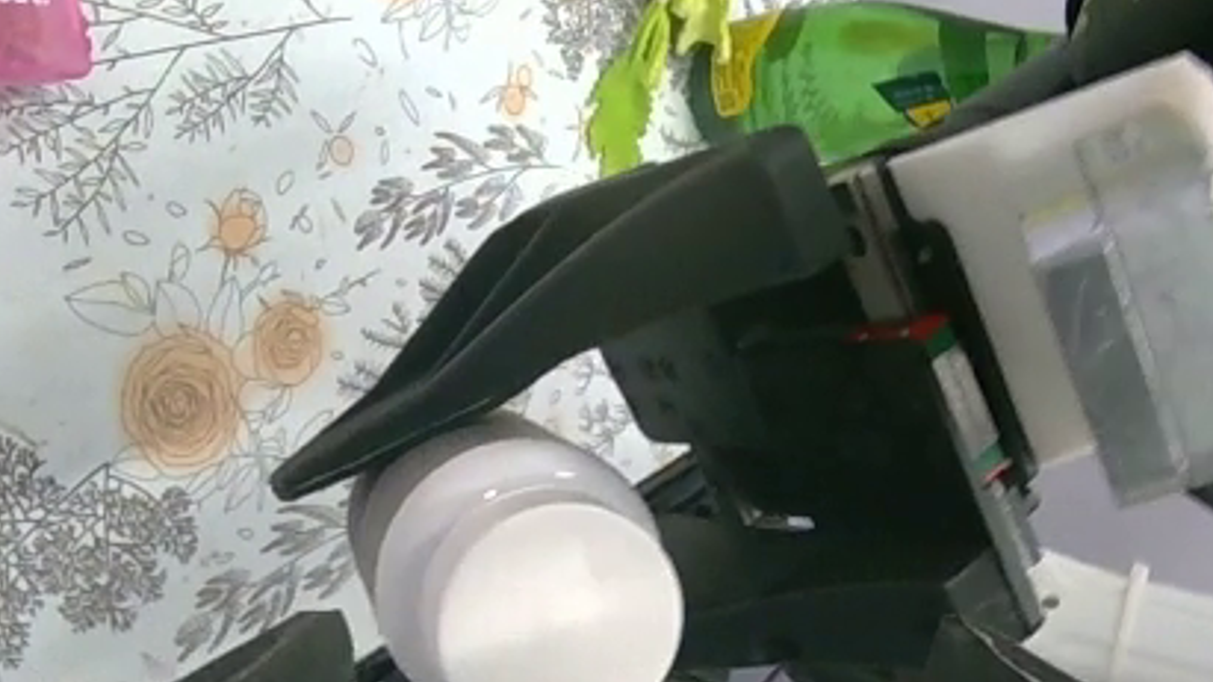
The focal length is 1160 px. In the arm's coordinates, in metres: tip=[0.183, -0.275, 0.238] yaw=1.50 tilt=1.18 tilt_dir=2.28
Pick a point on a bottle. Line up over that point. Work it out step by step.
Bottle: pixel (517, 574)
Where the gripper would land: (430, 607)
Offset right in the image ≈ 0.011 m
Offset up in the image ≈ 0.003 m
Image right, in the arm's axes = (cos(yaw), sin(yaw)) = (cos(1.50), sin(1.50)) = (0.071, 0.997)
Image up, in the arm's axes = (-sin(yaw), cos(yaw)) = (-0.997, 0.071)
Move = offset right × image right + offset up × image up = 0.011 × (0.071, 0.997) + 0.003 × (-0.997, 0.071) = (-0.002, 0.011) m
New position = tip + move = (0.183, -0.275) + (-0.002, 0.011) = (0.181, -0.264) m
Length of the move = √((-0.002)² + 0.011²) = 0.011 m
Lined up before the move (within 0.02 m)? 0.011 < 0.02, so yes
